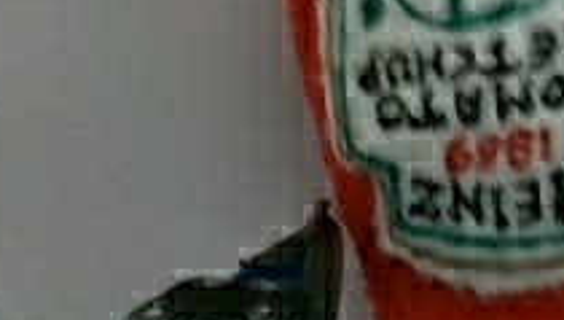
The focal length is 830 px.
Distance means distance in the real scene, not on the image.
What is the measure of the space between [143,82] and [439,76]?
81mm

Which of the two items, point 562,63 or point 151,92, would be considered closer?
point 562,63

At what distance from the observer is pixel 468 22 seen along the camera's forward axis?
150 millimetres

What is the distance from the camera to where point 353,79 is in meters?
0.158

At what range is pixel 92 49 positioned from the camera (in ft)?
0.669

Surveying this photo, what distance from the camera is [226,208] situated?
20.7cm

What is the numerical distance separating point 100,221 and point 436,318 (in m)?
0.091

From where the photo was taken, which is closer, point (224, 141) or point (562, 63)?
point (562, 63)

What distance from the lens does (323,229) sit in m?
0.147

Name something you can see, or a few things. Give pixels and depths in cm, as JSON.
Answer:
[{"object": "plate", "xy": [55, 68], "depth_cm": 20.6}]

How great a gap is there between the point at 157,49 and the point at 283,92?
32 millimetres

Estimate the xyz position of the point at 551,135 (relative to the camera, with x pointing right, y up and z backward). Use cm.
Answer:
(5.0, 0.4, -15.0)

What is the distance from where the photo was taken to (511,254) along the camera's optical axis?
15.6 cm

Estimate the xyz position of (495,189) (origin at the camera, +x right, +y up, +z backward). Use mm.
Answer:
(40, -6, -154)

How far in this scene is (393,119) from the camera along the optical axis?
157 mm

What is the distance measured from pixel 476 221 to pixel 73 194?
0.104 metres

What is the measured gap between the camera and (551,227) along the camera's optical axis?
15.3 cm
